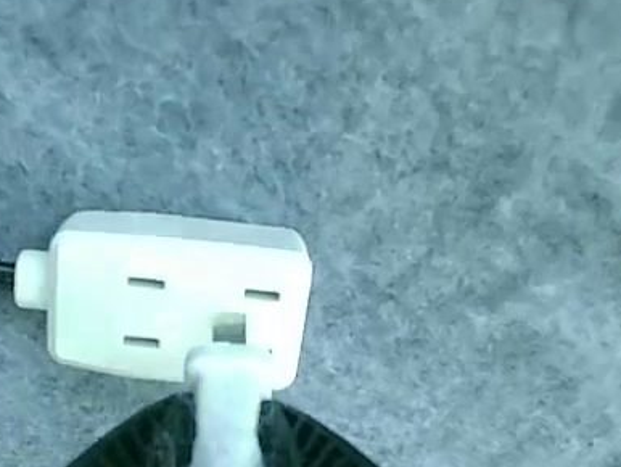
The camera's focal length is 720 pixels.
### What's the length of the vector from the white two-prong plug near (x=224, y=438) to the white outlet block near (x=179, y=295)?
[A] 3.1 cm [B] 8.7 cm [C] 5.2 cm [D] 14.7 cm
A

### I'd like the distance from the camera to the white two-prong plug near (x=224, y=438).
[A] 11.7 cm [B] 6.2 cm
A

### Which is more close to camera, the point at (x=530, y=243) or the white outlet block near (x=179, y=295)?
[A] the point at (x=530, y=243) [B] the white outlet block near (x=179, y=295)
B

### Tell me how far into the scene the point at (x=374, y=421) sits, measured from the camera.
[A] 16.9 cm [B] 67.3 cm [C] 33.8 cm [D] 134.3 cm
A

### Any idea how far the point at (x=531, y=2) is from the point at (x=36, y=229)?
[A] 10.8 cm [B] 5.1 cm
A

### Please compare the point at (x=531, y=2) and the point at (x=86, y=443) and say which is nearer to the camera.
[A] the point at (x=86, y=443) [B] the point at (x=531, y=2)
B

